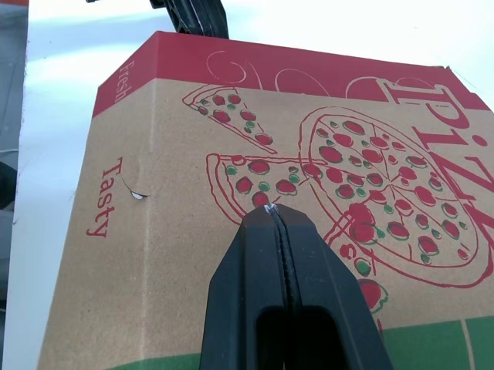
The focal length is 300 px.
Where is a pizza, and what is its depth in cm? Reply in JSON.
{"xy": [397, 217], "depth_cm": 12.4}
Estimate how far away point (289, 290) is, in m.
0.063
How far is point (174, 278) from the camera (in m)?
0.089
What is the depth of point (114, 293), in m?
0.087
